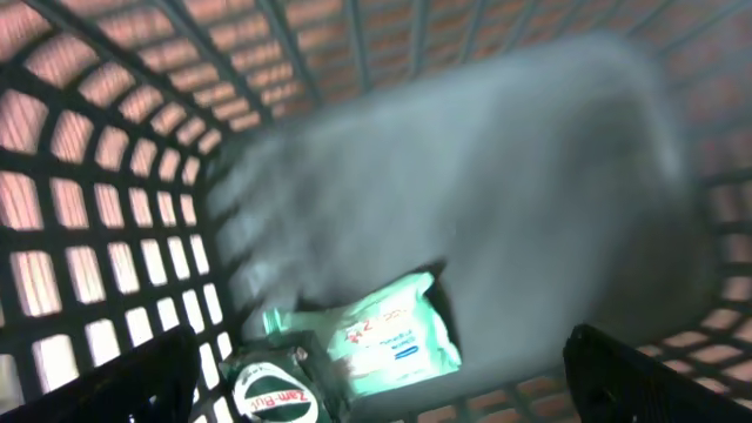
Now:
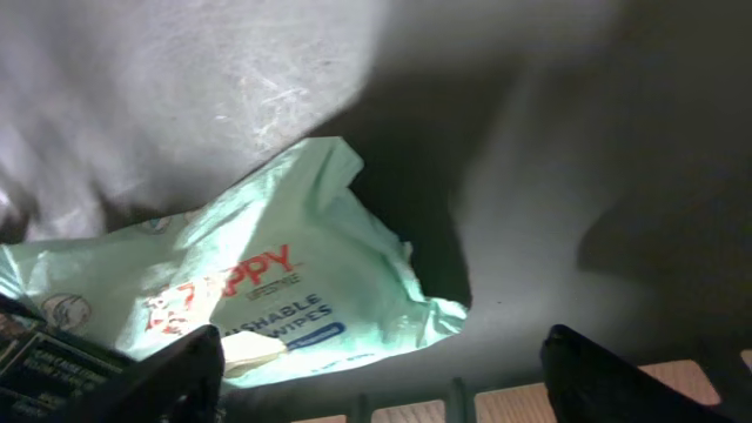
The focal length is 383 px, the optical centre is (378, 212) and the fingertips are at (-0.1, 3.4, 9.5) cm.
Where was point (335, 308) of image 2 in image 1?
[416, 338]
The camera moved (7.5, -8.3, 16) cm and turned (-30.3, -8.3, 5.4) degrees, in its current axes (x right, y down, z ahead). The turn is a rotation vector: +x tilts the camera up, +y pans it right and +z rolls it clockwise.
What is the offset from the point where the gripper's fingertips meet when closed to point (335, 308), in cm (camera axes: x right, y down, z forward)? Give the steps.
In image 1: (416, 338)
Lens distortion: small
Without the rotation = (416, 338) rotated by (30.3, 8.3, -5.4) degrees = (475, 124)
Disparity in y = 124 - 308 = -184 px
Pixels from centre = 124 - 212 = -88 px
Depth = (focal length * move down - pixels from centre * move ahead) / disparity = (383 * (-8.3) - (-88) * 16) / (-184) = (-3178.9 - (-1408)) / (-184) = -1770.9 / (-184) = 9.6 cm
Right of the camera = (x - centre x) * depth / focal length = (335 - 378) * 9.6 / 383 = -1.1 cm
Down from the camera = (y - centre y) * depth / focal length = (308 - 212) * 9.6 / 383 = 2.4 cm
From the fingertips = (right, down, depth) - fingertips = (-1.1, 2.4, 9.6) - (-0.1, 3.4, 9.5) = (-1.0, -1.0, 0.1) cm
Would the fingertips close on that exact spot? maybe
